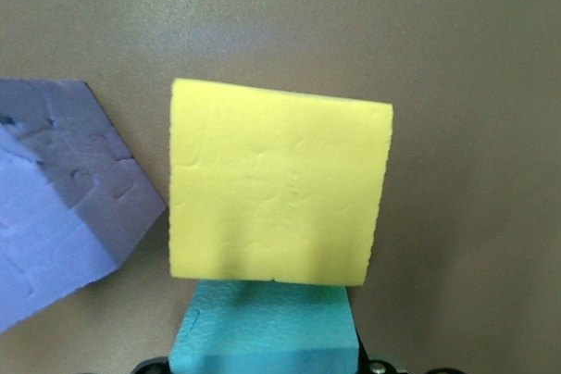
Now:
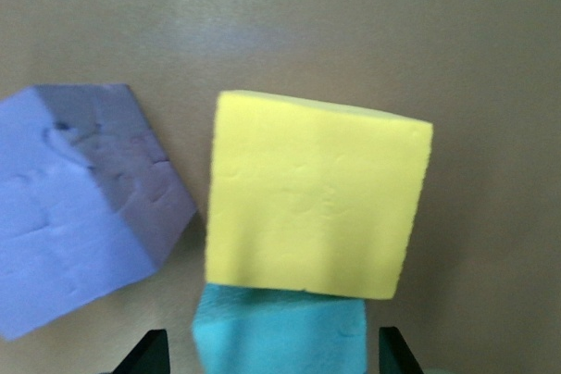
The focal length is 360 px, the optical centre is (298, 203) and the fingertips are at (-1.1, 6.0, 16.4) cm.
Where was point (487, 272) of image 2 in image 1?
[468, 262]
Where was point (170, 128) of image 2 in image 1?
[134, 124]
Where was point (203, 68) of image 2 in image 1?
[163, 61]
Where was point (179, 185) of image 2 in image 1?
[145, 182]
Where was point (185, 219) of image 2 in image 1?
[152, 216]
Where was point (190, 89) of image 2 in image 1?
[151, 84]
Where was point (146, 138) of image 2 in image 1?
[108, 135]
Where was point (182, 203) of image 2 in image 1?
[149, 200]
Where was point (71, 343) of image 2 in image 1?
[45, 354]
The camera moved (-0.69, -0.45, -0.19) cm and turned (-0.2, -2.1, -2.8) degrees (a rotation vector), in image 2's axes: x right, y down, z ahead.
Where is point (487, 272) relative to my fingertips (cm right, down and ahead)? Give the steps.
Same point in image 1: (468, 262)
Lens distortion: small
With the camera's turn undone = (468, 262) rotated by (0.2, 2.1, 2.8) degrees = (481, 270)
Disparity in x = 481 - 487 = -6 px, too small to triangulate
Estimated depth ≈ 18.2 cm
Right of the camera = (x - centre x) * depth / focal length = (487 - 298) * 18.2 / 360 = 9.6 cm
Down from the camera = (y - centre y) * depth / focal length = (272 - 203) * 18.2 / 360 = 3.5 cm
From the fingertips = (right, down, depth) - fingertips = (9.6, 3.5, 18.2) - (-1.1, 6.0, 16.4) = (10.7, -2.5, 1.8) cm
Would the fingertips close on that exact spot? no
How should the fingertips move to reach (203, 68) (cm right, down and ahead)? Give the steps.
Same point in image 1: (163, 61)
Lens distortion: small
With the camera's turn undone = (163, 61) rotated by (0.2, 2.1, 2.8) degrees = (185, 55)
Disparity in x = 185 - 203 = -18 px
Pixels from centre = 185 - 298 = -113 px
Depth = (focal length * move right - pixels from centre * move ahead) / disparity = (360 * (-0.69) - (-113) * (-0.19)) / (-18) = (-248.4 - 21.47) / (-18) = -269.87 / (-18) = 15.0 cm
Right of the camera = (x - centre x) * depth / focal length = (203 - 298) * 15.0 / 360 = -4.0 cm
Down from the camera = (y - centre y) * depth / focal length = (68 - 203) * 15.0 / 360 = -5.6 cm
From the fingertips = (right, down, depth) - fingertips = (-4.0, -5.6, 15.0) - (-1.1, 6.0, 16.4) = (-2.9, -11.6, -1.4) cm
Would the fingertips close on that exact spot? no
